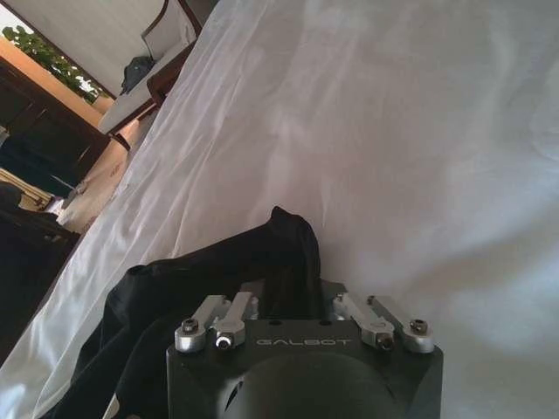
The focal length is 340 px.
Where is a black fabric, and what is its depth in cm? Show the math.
Pixel: (136, 70)
Edge pixels: (121, 84), (149, 57)
Apparent size = √((149 − 121)² + (84 − 57)²) = 39 px
Real size ≈ 40.4 cm
Depth = focal length × real size / apparent size = 340 × 40.4 / 39 = 352.2 cm
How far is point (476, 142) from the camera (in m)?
0.207
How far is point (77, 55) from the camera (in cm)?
360.9
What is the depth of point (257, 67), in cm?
51.4
